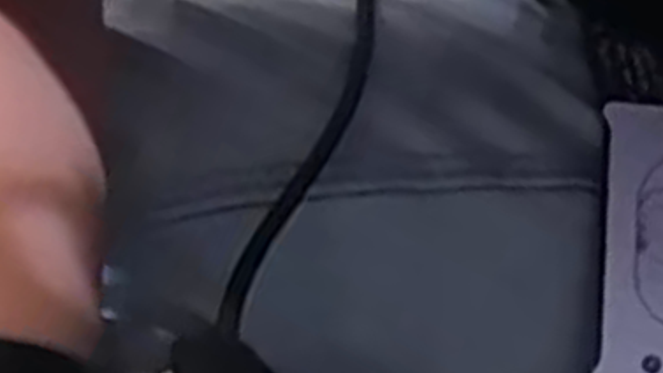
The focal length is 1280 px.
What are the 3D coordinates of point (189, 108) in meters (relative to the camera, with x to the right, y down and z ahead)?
(-0.035, -0.019, 0.315)

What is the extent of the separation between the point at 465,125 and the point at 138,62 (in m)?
0.10

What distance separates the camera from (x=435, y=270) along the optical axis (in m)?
0.34

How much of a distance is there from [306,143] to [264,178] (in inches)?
0.67

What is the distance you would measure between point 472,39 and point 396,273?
0.09 m

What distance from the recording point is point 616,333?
0.36 m

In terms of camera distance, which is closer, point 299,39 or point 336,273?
point 336,273

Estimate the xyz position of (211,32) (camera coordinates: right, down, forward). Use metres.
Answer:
(-0.033, -0.043, 0.357)

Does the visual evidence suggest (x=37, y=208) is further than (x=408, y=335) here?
No

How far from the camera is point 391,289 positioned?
0.34 metres

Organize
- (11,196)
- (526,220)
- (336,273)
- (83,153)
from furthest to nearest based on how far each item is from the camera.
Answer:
(526,220) → (336,273) → (83,153) → (11,196)

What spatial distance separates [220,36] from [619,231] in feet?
0.42

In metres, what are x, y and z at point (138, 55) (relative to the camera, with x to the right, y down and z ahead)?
(-0.046, -0.031, 0.305)

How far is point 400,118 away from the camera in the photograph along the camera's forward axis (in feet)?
1.16

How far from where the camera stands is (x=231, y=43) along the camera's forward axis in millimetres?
359

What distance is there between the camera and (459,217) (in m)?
0.35

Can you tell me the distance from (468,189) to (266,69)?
65 millimetres

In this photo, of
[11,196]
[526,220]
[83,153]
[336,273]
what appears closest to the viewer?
[11,196]

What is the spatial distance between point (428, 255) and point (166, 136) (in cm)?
8.0

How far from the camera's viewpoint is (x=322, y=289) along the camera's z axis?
1.068ft

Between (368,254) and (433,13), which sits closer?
(368,254)

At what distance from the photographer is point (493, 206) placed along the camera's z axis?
1.165ft

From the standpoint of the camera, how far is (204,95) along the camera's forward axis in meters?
0.32
